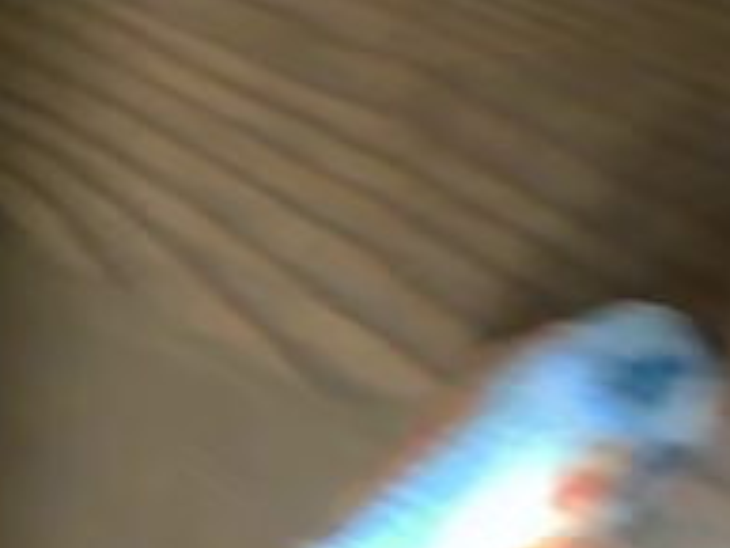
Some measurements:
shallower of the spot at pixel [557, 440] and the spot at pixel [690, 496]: spot at pixel [557, 440]
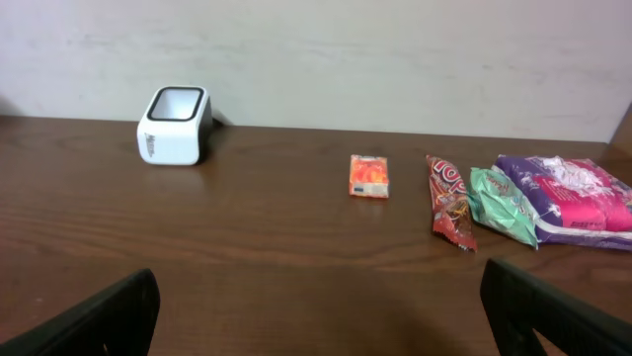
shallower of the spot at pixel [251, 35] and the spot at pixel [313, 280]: spot at pixel [313, 280]
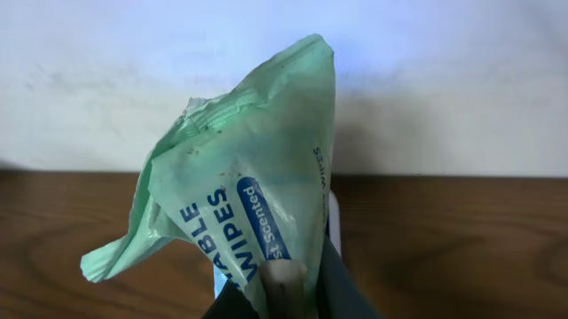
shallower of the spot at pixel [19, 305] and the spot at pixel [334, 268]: spot at pixel [334, 268]
